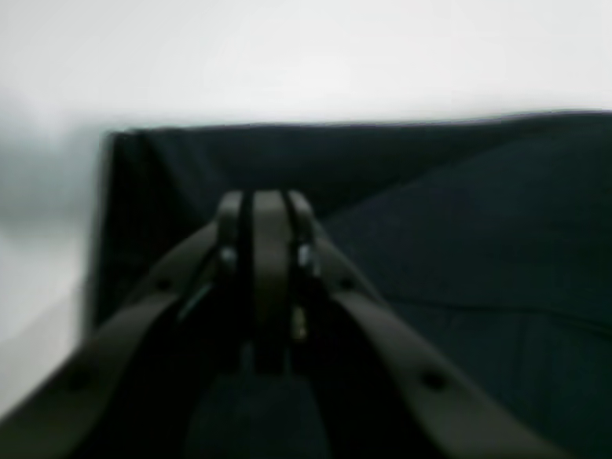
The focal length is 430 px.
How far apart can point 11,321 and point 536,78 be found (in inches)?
12.25

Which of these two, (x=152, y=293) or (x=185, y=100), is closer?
(x=152, y=293)

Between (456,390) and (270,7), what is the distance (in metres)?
0.21

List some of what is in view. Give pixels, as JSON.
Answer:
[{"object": "cloth", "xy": [533, 251]}]

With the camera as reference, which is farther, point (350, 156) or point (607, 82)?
point (607, 82)

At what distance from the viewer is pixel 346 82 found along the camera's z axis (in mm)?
231

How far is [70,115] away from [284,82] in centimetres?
10.6

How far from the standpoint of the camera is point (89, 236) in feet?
0.62

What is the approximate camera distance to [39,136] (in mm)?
184

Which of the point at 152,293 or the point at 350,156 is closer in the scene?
the point at 152,293

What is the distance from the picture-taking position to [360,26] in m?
0.23

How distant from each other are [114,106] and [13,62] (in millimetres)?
48

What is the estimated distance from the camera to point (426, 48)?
0.805ft

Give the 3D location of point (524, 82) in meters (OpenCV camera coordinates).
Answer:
(0.127, -0.086, 0.264)

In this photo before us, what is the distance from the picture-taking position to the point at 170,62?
20.2 centimetres

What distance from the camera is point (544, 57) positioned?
0.882 ft

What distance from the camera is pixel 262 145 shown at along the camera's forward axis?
7.42 inches

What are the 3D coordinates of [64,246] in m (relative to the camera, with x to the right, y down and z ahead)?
(-0.112, 0.008, 0.186)
